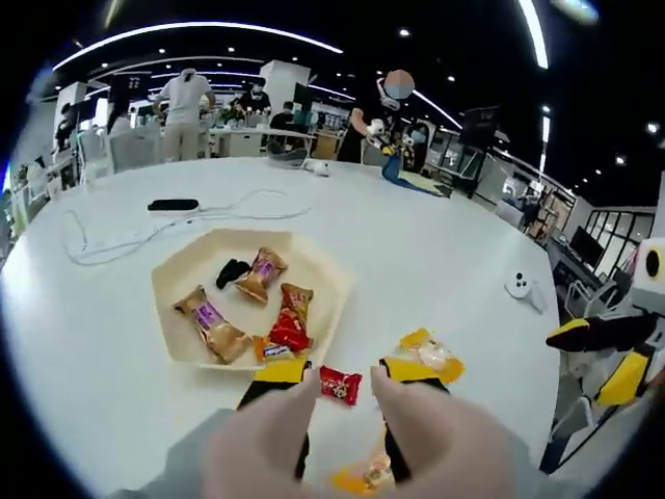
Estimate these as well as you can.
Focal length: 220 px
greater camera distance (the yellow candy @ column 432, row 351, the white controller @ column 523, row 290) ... The white controller
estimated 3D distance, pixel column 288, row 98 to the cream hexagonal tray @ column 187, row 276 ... 5.72 metres
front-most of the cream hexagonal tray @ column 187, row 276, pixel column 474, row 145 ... The cream hexagonal tray @ column 187, row 276
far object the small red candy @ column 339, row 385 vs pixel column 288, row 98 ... Pixel column 288, row 98
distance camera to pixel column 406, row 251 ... 0.41 metres
